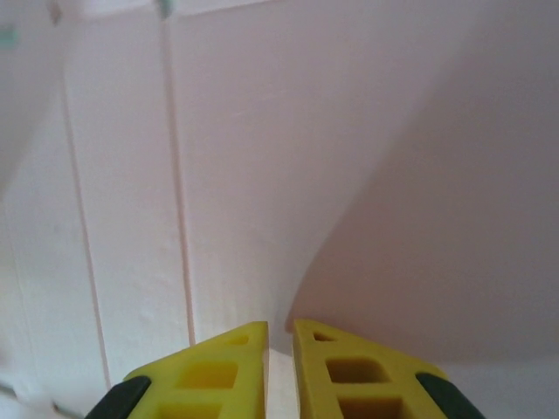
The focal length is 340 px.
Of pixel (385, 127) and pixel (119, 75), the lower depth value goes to pixel (385, 127).
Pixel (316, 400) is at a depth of 6 cm.
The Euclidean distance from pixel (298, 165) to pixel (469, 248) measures 4 cm.
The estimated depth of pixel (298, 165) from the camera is 8 cm.
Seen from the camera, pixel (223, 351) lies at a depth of 7 cm.
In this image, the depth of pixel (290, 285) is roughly 9 cm.
